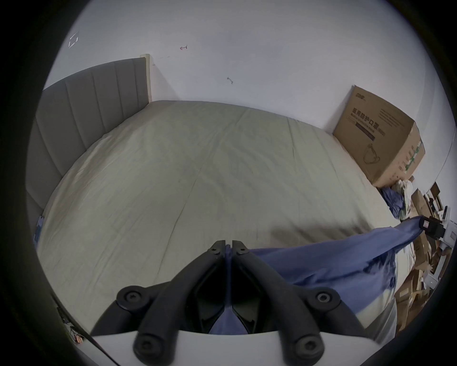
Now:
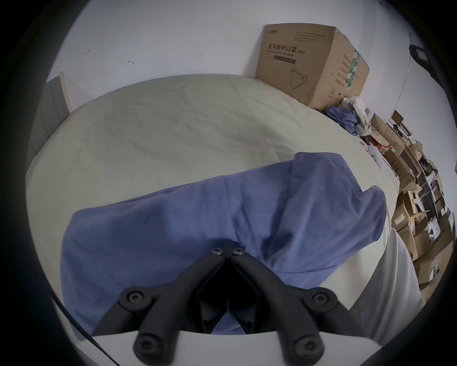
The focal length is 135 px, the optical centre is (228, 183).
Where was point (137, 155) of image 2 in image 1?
[296, 235]
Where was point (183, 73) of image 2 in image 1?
[275, 111]
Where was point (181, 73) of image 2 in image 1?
[273, 110]
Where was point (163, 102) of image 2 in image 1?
[288, 165]
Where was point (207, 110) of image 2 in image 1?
[325, 194]
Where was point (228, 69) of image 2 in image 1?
[313, 120]
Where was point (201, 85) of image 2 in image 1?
[305, 146]
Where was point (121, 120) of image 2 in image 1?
[258, 175]
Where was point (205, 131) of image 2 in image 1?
[329, 222]
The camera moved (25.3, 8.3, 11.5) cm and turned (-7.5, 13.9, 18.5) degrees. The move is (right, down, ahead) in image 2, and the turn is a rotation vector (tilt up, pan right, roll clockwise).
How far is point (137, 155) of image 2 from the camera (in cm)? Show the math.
Same point in image 1: (296, 235)
Lens distortion: too large to triangulate
Depth: about 18.5 cm
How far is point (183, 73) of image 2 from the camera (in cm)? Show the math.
Same point in image 1: (275, 111)
Lens distortion: too large to triangulate
Depth: about 69.9 cm
